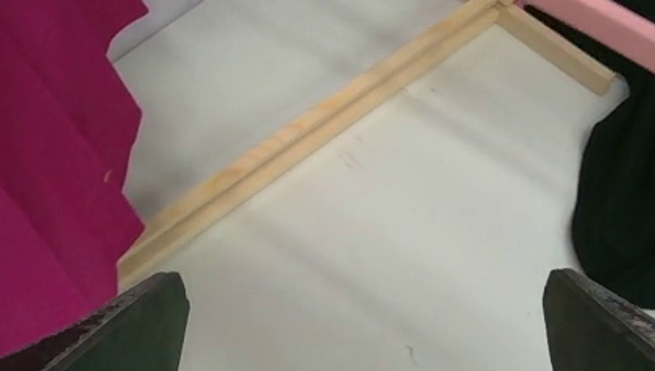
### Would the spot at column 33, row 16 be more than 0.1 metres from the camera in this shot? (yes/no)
yes

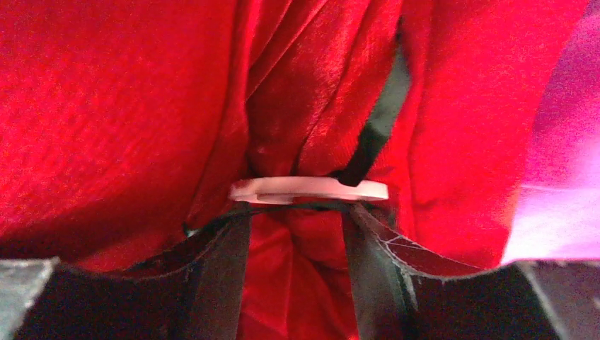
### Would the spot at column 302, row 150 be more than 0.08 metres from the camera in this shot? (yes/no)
yes

